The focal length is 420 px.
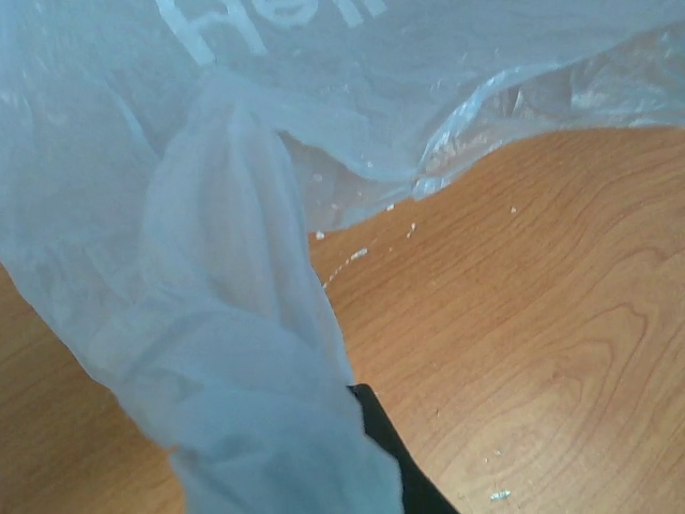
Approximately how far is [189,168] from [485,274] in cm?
17.0

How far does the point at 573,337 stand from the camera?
0.762 ft

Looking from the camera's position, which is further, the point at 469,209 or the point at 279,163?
the point at 469,209

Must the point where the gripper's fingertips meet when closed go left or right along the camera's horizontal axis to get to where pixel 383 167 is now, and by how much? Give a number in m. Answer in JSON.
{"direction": "right", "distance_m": 0.025}

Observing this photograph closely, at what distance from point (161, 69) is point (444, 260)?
0.19 metres

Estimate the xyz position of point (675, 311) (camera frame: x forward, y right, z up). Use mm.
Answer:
(241, 196, -31)

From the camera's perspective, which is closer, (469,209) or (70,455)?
(70,455)

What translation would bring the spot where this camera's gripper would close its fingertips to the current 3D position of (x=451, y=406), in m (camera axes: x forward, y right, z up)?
(0.122, 0.057, -0.042)

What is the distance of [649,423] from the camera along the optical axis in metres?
0.22

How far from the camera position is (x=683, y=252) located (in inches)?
9.94

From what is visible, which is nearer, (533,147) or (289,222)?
(289,222)

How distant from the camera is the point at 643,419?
0.728 feet

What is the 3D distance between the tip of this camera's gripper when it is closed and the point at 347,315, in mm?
131

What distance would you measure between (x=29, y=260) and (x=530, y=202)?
0.28m

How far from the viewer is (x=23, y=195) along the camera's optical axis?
0.21 metres

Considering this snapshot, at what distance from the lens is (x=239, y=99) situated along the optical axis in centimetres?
22.7

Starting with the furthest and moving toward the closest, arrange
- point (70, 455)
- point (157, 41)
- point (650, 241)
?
point (650, 241) → point (157, 41) → point (70, 455)

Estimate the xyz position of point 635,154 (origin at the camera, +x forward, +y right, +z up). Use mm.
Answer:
(270, 193, 68)

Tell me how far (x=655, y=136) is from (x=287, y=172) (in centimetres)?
24.7

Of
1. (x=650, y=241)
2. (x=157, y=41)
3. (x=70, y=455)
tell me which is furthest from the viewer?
(x=650, y=241)

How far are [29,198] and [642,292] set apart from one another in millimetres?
341

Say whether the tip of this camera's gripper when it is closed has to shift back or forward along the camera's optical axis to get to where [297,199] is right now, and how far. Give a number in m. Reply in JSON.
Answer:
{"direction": "forward", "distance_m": 0.123}

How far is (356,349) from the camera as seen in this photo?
0.725 ft

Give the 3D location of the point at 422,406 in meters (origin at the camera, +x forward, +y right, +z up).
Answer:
(0.216, 0.043, -0.076)

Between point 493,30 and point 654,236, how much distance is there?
0.16 m

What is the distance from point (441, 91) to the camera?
251 millimetres

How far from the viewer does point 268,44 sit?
0.24m
